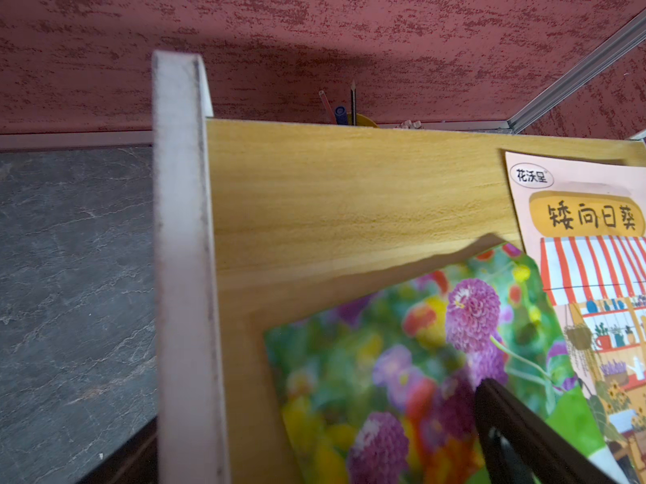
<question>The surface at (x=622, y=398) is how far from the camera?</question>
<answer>approximately 109mm</answer>
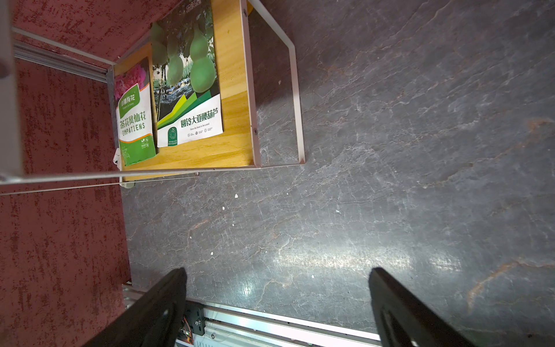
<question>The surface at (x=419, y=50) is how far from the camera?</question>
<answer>approximately 273mm</answer>
